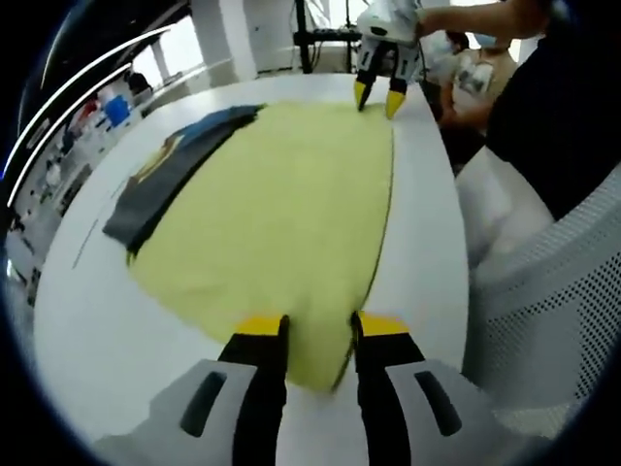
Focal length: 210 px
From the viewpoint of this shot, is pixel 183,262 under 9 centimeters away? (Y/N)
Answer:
N
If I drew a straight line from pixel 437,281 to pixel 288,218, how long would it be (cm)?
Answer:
12.6 centimeters
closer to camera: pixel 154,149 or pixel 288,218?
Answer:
pixel 288,218
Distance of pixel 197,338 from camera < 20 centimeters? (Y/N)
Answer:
Y
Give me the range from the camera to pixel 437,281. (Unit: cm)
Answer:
12.7 centimeters
